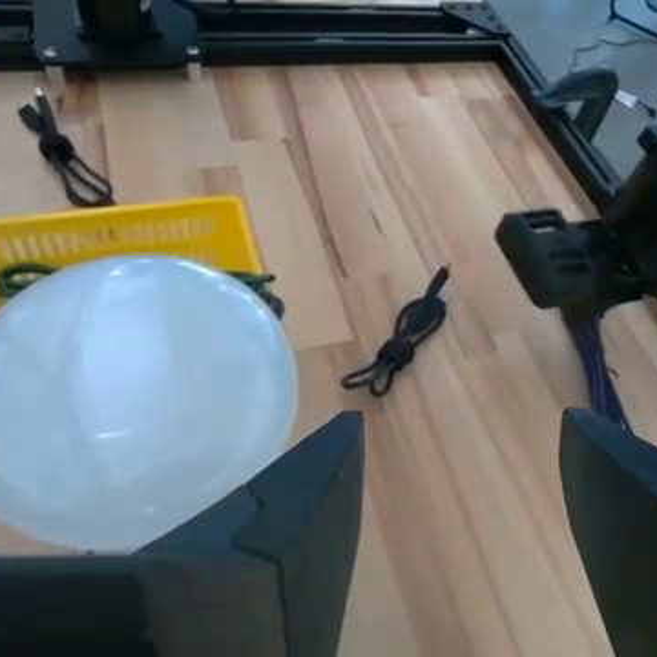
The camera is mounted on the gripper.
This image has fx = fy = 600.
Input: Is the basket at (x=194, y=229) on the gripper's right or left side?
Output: left
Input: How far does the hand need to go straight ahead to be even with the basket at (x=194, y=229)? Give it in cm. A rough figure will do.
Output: ~27 centimetres
